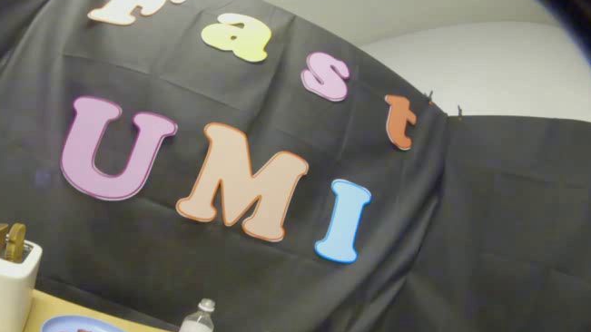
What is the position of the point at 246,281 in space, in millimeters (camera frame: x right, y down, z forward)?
(-134, 393, 816)

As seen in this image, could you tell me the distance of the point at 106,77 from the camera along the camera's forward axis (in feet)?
2.51

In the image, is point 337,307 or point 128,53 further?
point 337,307

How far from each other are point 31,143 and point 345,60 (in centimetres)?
127.6

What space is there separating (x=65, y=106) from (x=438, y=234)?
1498 millimetres

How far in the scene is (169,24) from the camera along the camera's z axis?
3.009ft

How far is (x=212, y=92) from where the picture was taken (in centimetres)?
91.9

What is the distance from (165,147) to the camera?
803 mm

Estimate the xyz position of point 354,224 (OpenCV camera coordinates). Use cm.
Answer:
(22.0, 22.8, 104.8)

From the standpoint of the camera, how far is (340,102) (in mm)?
1184

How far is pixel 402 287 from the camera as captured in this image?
1114 mm

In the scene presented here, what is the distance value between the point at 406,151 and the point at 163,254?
3.679 feet

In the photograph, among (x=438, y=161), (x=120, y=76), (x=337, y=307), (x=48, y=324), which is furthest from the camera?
(x=438, y=161)

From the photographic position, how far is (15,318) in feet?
0.83

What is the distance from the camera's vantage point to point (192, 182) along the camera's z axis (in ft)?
2.67

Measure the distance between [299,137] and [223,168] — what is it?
30.3cm

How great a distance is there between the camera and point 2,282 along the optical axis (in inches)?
9.64

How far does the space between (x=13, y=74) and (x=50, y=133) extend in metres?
0.33

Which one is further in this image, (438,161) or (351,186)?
(438,161)

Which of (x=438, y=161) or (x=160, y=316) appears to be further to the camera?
(x=438, y=161)

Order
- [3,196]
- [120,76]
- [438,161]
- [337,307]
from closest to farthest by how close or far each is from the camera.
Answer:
[3,196] → [120,76] → [337,307] → [438,161]

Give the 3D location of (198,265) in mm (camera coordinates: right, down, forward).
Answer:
(-268, 322, 764)

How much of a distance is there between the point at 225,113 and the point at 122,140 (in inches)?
13.08
